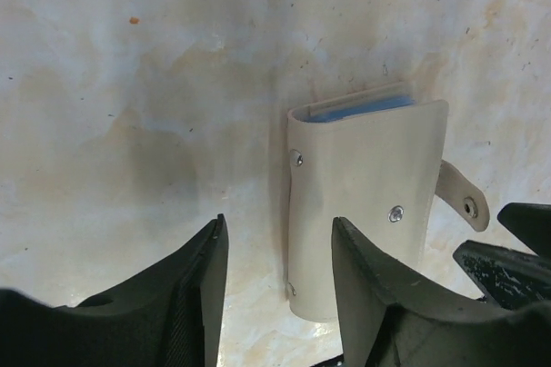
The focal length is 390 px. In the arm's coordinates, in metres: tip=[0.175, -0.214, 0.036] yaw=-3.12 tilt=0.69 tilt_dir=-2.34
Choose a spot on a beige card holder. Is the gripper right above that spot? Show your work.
Beige card holder: at (370, 171)
Spot straight below the gripper: (250, 201)
Offset right in the image ≈ 0.047 m
Offset up in the image ≈ 0.012 m
Image right, in the arm's axes = (cos(yaw), sin(yaw)) = (cos(-3.12), sin(-3.12)) = (-1.000, -0.022)
Image up, in the arm's axes = (-sin(yaw), cos(yaw)) = (0.022, -1.000)
Move = offset right * image right + offset up * image up = 0.047 * (-1.000, -0.022) + 0.012 * (0.022, -1.000) = (-0.047, -0.013) m
Goal = tip + move = (0.175, -0.214) + (-0.047, -0.013) = (0.128, -0.227) m
Length of the move = sqrt((-0.047)^2 + (-0.013)^2) = 0.049 m
Lined up (within 0.02 m)? 0.049 >= 0.02, so no
